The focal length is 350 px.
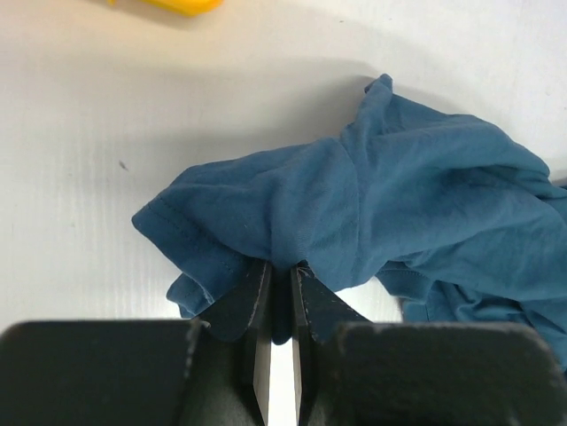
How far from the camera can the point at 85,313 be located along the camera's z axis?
9.48 inches

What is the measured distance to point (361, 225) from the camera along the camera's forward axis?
0.586 ft

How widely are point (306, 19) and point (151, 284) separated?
216mm

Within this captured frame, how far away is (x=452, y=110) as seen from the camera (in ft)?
0.891

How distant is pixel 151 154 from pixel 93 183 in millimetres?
41

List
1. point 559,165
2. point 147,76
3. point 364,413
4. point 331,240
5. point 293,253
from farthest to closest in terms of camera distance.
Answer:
1. point 559,165
2. point 147,76
3. point 331,240
4. point 293,253
5. point 364,413

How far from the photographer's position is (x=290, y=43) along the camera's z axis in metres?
0.241

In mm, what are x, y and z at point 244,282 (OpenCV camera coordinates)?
(-11, 18, 106)

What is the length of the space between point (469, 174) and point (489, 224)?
36 millimetres

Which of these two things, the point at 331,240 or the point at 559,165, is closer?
the point at 331,240

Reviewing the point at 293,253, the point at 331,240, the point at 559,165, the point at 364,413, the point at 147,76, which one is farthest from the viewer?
the point at 559,165

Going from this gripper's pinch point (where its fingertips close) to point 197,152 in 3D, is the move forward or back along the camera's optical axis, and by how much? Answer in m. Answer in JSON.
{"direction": "forward", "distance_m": 0.090}

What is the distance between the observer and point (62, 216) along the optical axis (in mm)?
227

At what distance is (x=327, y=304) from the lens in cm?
8.8

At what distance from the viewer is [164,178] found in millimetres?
237

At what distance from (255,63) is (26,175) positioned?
16.4 centimetres

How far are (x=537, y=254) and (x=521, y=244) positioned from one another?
0.047 ft

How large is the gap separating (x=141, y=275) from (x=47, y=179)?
8.5 centimetres

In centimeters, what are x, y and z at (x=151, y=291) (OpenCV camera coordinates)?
(-9.0, 4.9, 24.8)

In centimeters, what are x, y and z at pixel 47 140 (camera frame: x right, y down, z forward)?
(-14.5, -5.1, 21.8)

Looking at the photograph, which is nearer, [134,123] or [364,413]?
[364,413]

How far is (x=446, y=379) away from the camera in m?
0.030

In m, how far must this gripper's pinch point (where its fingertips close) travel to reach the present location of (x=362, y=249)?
0.055

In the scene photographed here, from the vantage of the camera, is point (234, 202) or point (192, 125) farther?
point (192, 125)

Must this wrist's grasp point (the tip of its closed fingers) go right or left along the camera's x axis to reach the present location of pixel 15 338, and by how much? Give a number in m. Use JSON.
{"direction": "left", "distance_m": 0.024}

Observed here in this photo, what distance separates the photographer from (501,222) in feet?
0.754

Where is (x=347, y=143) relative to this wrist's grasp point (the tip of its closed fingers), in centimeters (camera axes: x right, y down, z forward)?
(3.8, -6.0, 3.7)
